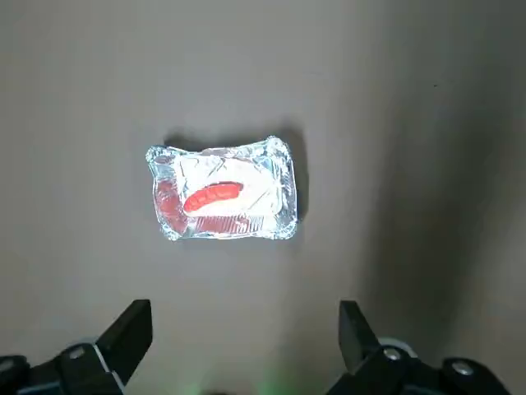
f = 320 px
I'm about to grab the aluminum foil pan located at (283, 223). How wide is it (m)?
0.145 m

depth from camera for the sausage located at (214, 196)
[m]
0.523 m

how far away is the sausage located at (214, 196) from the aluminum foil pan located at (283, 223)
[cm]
12.3 cm

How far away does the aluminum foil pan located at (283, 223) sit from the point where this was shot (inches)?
19.7 in

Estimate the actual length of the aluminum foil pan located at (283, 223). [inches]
9.0 in

